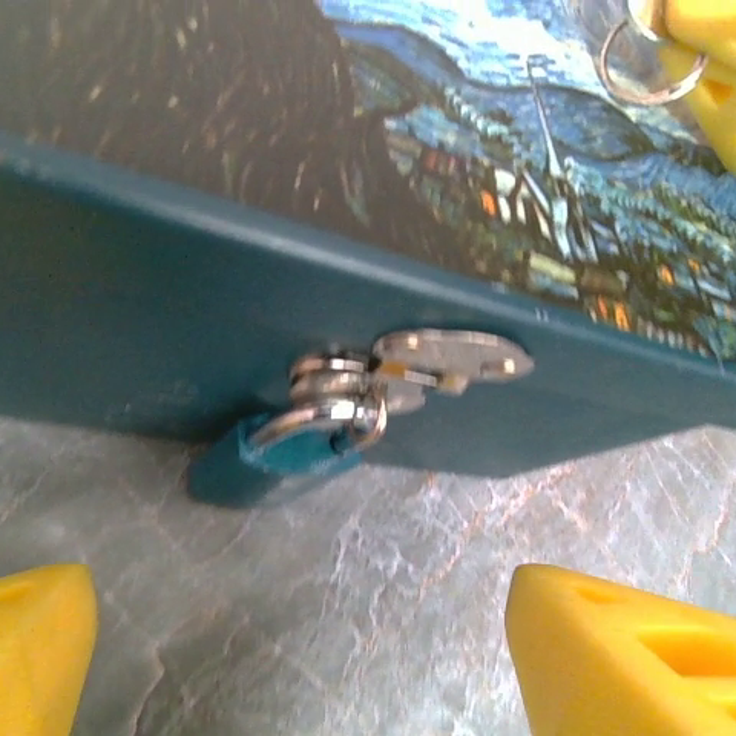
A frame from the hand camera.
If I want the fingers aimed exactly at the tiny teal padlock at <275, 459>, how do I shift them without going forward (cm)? Jog 0.4 centimeters to the left and 1.6 centimeters up.
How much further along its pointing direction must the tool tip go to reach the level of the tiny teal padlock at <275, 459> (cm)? 1.4 centimeters.
